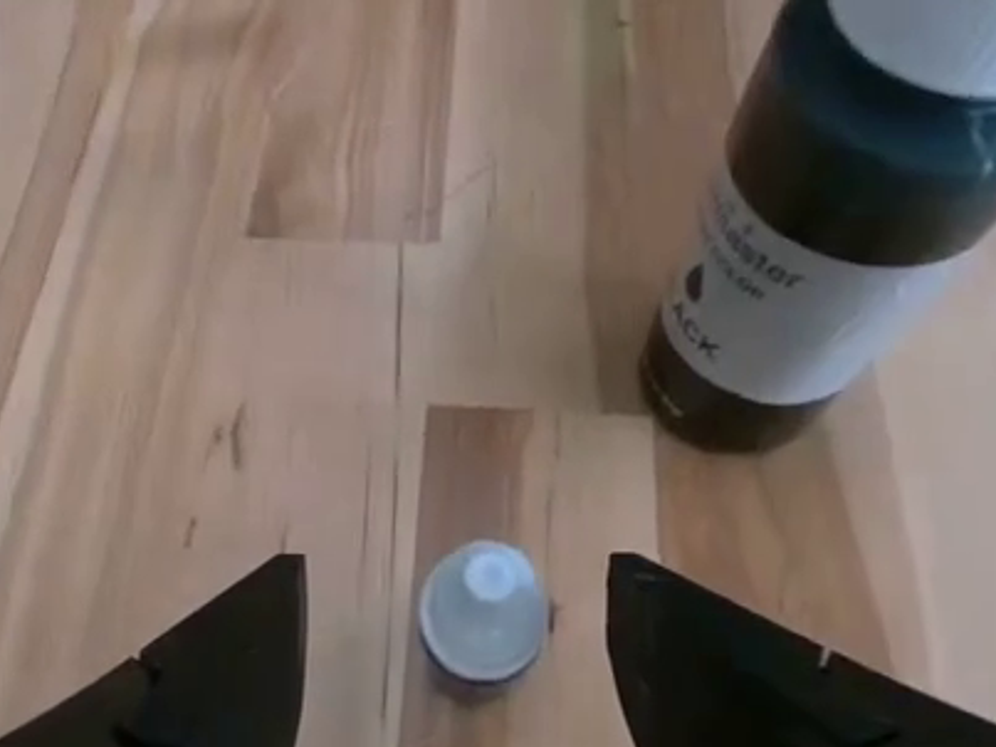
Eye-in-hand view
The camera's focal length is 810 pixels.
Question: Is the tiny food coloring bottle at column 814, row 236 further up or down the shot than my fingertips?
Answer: up

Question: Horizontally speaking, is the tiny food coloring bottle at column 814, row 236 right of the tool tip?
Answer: yep

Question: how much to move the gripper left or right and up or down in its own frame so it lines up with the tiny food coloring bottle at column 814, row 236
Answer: right 0.043 m, then up 0.045 m

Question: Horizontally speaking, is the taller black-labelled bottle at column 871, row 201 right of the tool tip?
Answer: yep

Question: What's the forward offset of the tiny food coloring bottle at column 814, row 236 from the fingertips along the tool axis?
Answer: 0.007 m

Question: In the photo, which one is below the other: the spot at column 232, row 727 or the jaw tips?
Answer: the spot at column 232, row 727

